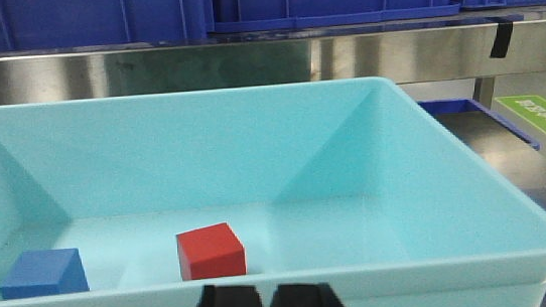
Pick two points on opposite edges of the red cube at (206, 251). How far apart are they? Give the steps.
Actual size ≈ 4.2 cm
Edges: (178, 255), (243, 247)
Size in pixels = √((243 - 178)² + (255 - 247)²) = 65 px
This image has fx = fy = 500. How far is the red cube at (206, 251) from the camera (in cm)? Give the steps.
Depth = focal length · actual size / size in pixels = 500 · 4.2 / 65 = 32.3 cm
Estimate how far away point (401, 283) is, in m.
0.189
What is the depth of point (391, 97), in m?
0.365
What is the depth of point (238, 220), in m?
0.398
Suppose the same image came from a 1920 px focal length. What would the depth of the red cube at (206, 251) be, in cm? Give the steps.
Depth = focal length · actual size / size in pixels = 1920 · 4.2 / 65 = 124.1 cm
